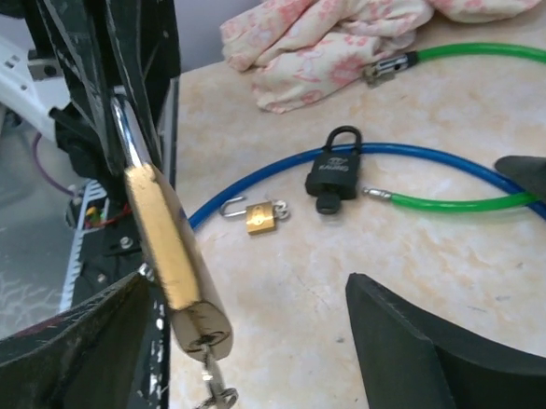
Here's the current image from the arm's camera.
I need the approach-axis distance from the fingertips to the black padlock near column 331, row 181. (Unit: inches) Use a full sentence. Along the gripper's pointing direction, the black padlock near column 331, row 181 lies ahead of the fingertips by 9.3 in.
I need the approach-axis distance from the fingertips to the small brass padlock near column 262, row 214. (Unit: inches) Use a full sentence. Along the gripper's pointing direction, the small brass padlock near column 262, row 214 lies ahead of the fingertips by 8.8 in.
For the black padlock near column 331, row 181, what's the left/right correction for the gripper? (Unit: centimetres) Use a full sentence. The off-center distance of the black padlock near column 331, row 181 from the gripper centerline is 8.0 cm right.
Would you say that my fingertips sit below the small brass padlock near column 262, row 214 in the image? Yes.
